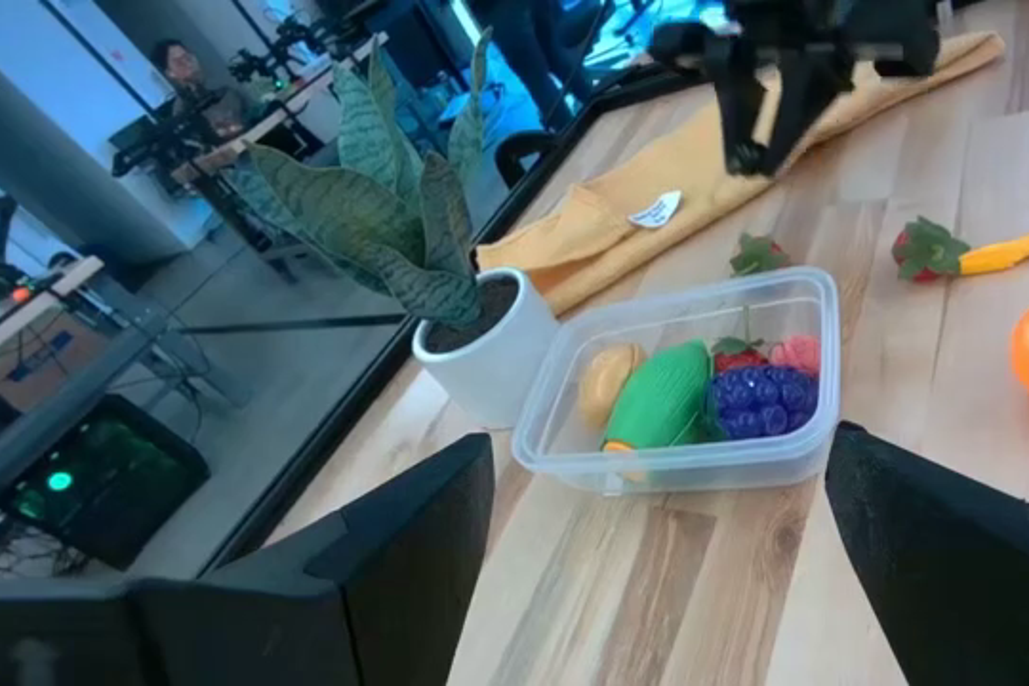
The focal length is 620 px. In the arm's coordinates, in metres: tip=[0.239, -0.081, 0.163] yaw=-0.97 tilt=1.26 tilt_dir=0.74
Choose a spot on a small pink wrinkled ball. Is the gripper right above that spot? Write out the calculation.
Small pink wrinkled ball: pixel (797, 353)
Where the gripper would land: below the picture
Offset right in the picture ≈ 0.037 m
Offset up in the picture ≈ 0.183 m
Picture right, in the arm's axes = (cos(yaw), sin(yaw)) = (cos(-0.97), sin(-0.97)) = (0.565, -0.825)
Picture up, in the arm's axes = (-sin(yaw), cos(yaw)) = (0.825, 0.565)
Move = offset right · picture right + offset up · picture up = 0.037 · (0.565, -0.825) + 0.183 · (0.825, 0.565) = (0.172, 0.073) m
Goal = tip + move = (0.239, -0.081) + (0.172, 0.073) = (0.411, -0.008) m
Length of the move = √(0.172² + 0.073²) = 0.187 m
Lined up (within 0.02 m)? 0.187 ≥ 0.02, so no
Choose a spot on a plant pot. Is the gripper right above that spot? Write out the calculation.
Plant pot: pixel (484, 372)
Where the gripper would land: below the picture
Offset right in the picture ≈ -0.153 m
Offset up in the picture ≈ 0.235 m
Picture right, in the arm's axes = (cos(yaw), sin(yaw)) = (cos(-0.97), sin(-0.97)) = (0.565, -0.825)
Picture up, in the arm's axes = (-sin(yaw), cos(yaw)) = (0.825, 0.565)
Move = offset right · picture right + offset up · picture up = -0.153 · (0.565, -0.825) + 0.235 · (0.825, 0.565) = (0.107, 0.259) m
Goal = tip + move = (0.239, -0.081) + (0.107, 0.259) = (0.346, 0.178) m
Length of the move = √(0.107² + 0.259²) = 0.280 m
Lined up (within 0.02 m)? 0.280 ≥ 0.02, so no
